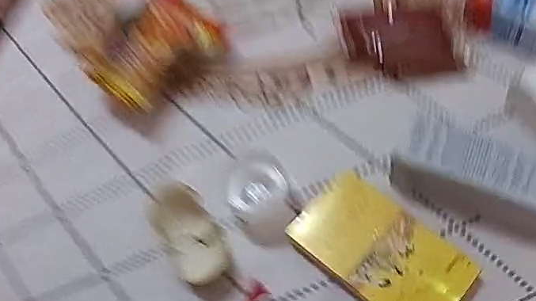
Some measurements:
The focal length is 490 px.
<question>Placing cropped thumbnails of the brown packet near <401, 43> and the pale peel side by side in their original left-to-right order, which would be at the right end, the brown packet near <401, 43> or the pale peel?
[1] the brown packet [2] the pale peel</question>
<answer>[1] the brown packet</answer>
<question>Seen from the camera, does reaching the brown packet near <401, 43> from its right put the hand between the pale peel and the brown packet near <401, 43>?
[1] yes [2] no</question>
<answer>[2] no</answer>
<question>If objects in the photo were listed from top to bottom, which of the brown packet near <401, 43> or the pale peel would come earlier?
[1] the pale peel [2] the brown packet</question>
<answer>[2] the brown packet</answer>
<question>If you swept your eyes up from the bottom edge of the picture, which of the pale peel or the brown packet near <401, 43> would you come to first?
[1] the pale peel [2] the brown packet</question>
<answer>[1] the pale peel</answer>
